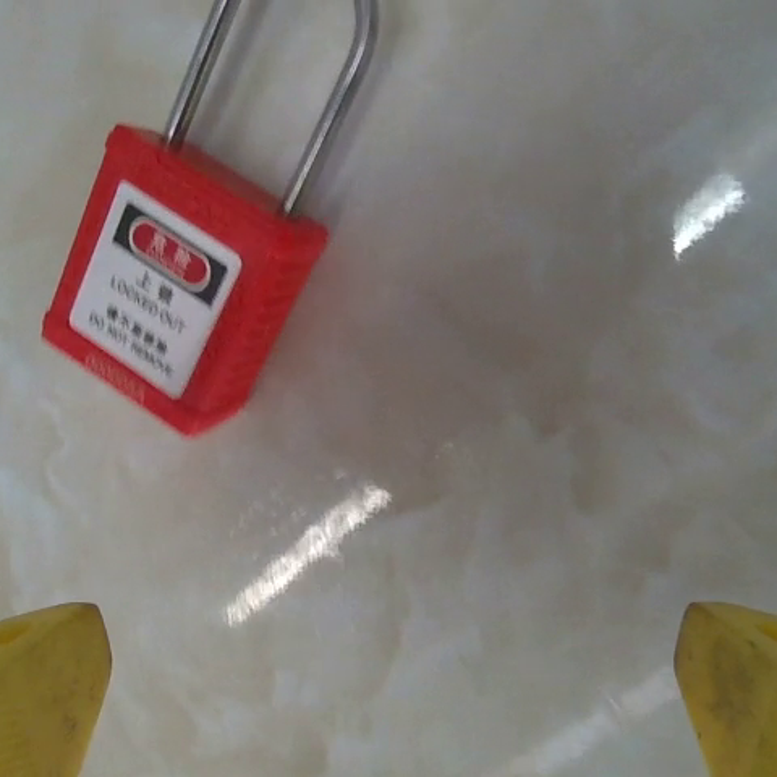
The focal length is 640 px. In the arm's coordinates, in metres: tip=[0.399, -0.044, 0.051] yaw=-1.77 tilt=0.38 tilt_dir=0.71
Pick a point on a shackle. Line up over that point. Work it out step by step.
Shackle: at (182, 125)
Where the gripper would land: (452, 524)
Offset right in the picture ≈ -0.055 m
Offset up in the picture ≈ 0.080 m
Picture right, in the arm's axes = (cos(yaw), sin(yaw)) = (cos(-1.77), sin(-1.77)) = (-0.198, -0.980)
Picture up, in the arm's axes = (-sin(yaw), cos(yaw)) = (0.980, -0.198)
Move = offset right · picture right + offset up · picture up = -0.055 · (-0.198, -0.980) + 0.080 · (0.980, -0.198) = (0.089, 0.038) m
Goal = tip + move = (0.399, -0.044) + (0.089, 0.038) = (0.488, -0.006) m
Length of the move = √(0.089² + 0.038²) = 0.097 m
Lined up to begin with (within 0.02 m)? 0.097 ≥ 0.02, so no
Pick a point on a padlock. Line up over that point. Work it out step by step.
Padlock: at (185, 275)
Where the gripper would land: (452, 524)
Offset right in the picture ≈ -0.044 m
Offset up in the picture ≈ 0.050 m
Picture right, in the arm's axes = (cos(yaw), sin(yaw)) = (cos(-1.77), sin(-1.77)) = (-0.198, -0.980)
Picture up, in the arm's axes = (-sin(yaw), cos(yaw)) = (0.980, -0.198)
Move = offset right · picture right + offset up · picture up = -0.044 · (-0.198, -0.980) + 0.050 · (0.980, -0.198) = (0.058, 0.033) m
Goal = tip + move = (0.399, -0.044) + (0.058, 0.033) = (0.457, -0.011) m
Length of the move = √(0.058² + 0.033²) = 0.067 m
Lined up to begin with (within 0.02 m)? 0.067 ≥ 0.02, so no
